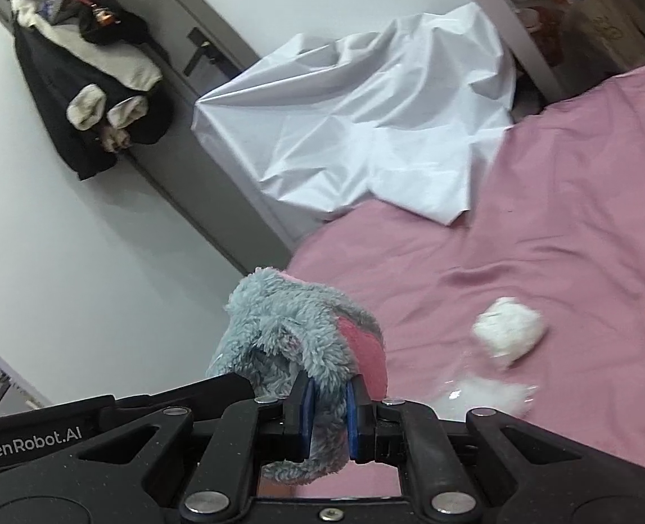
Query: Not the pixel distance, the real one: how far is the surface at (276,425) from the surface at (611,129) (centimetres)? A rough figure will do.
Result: 43 cm
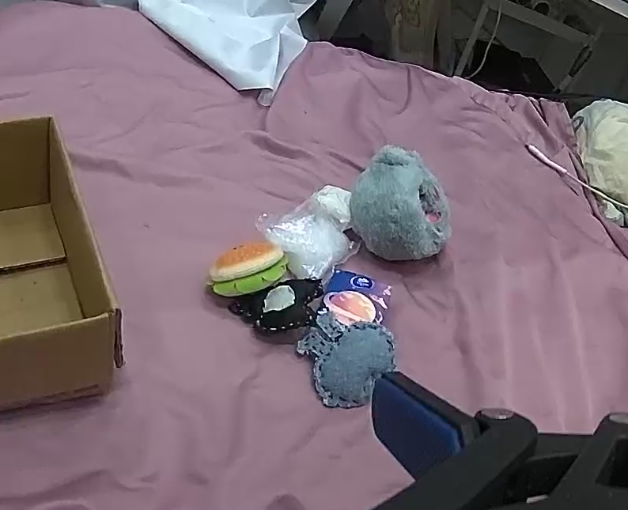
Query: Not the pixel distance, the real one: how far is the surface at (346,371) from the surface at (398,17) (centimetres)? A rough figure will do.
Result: 89 cm
